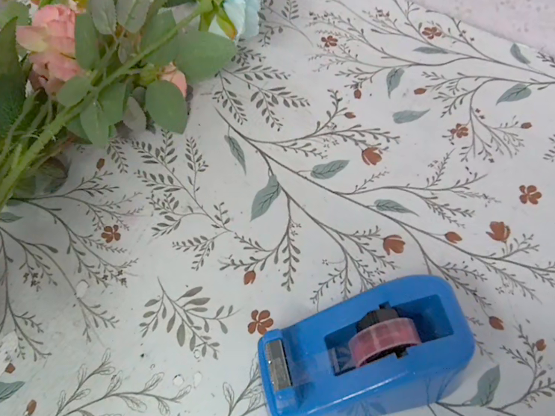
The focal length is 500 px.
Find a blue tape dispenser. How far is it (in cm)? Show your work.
Pixel: (382, 353)
Edges: (262, 375), (470, 328)
Span in the image = √((470 − 262)² + (375 − 328)²) = 213 px
Physical span ≈ 11.4 cm
Depth = focal length × physical span / span in the image = 500 × 11.4 / 213 = 26.8 cm
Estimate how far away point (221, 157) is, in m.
0.40
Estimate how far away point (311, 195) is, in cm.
37.4
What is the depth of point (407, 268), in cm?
34.1
